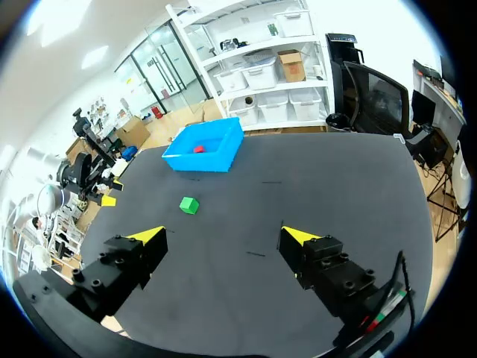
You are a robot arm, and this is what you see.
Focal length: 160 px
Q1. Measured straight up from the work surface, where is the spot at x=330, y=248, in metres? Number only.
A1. 0.190

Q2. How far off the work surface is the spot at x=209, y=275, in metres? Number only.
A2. 0.000

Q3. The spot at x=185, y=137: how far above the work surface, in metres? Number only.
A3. 0.046

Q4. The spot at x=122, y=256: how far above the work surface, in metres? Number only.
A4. 0.234

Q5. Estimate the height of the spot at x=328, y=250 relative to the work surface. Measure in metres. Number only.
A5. 0.190

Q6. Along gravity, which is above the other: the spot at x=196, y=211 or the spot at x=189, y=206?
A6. spot at x=189, y=206

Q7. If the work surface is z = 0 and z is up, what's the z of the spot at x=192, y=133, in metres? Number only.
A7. 0.040

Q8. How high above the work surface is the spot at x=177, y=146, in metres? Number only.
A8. 0.047

